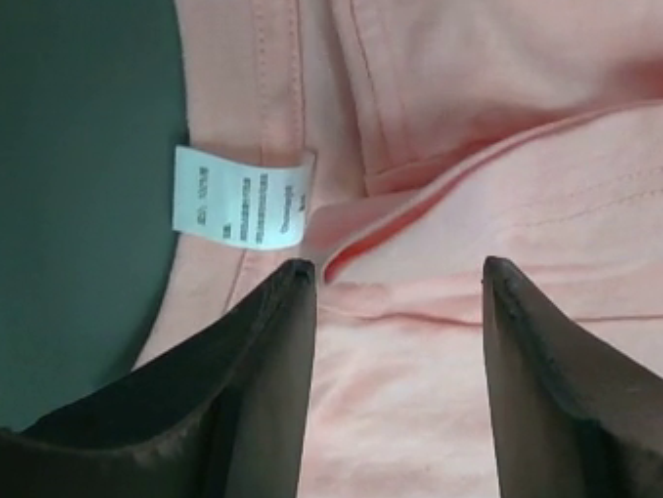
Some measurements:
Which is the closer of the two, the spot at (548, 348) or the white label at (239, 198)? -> The spot at (548, 348).
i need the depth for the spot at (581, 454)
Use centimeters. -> 6.8 centimeters.
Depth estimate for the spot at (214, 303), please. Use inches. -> 8.4 inches.
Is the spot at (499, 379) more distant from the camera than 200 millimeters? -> No.
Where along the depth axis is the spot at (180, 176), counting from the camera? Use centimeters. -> 19.1 centimeters.
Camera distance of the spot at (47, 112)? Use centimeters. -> 18.1 centimeters.
